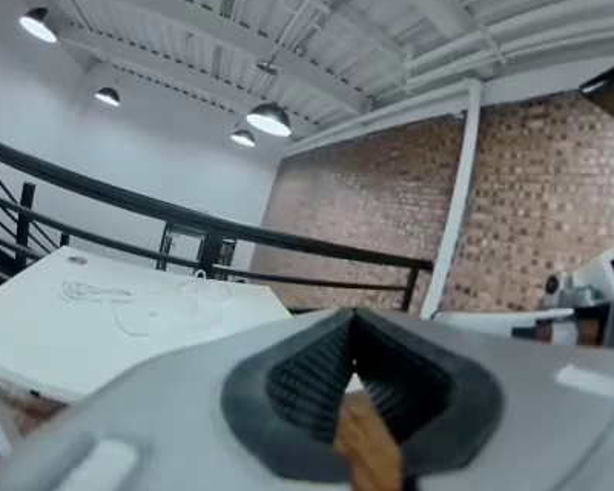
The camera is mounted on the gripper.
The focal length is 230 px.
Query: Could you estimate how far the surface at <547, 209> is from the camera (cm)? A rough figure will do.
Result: Somewhere near 96 centimetres.
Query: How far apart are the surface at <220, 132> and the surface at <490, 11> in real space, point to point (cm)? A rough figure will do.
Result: It's about 573 centimetres.
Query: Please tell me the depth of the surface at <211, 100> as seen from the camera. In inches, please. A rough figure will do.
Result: About 187 inches.
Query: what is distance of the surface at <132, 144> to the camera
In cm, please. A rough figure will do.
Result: 446 centimetres.
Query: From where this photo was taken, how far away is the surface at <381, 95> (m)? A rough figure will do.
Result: It's 2.66 metres away.
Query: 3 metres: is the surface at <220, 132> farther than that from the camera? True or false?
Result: true
